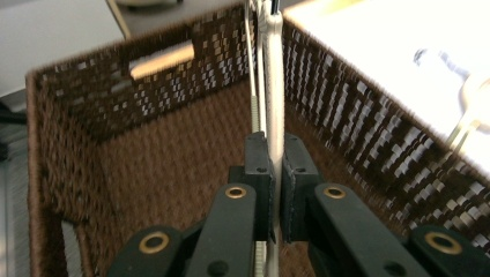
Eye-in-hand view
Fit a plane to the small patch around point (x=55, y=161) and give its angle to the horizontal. 88 degrees.
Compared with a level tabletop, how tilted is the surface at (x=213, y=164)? 1 degree.
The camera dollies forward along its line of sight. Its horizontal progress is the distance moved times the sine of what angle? 35 degrees.
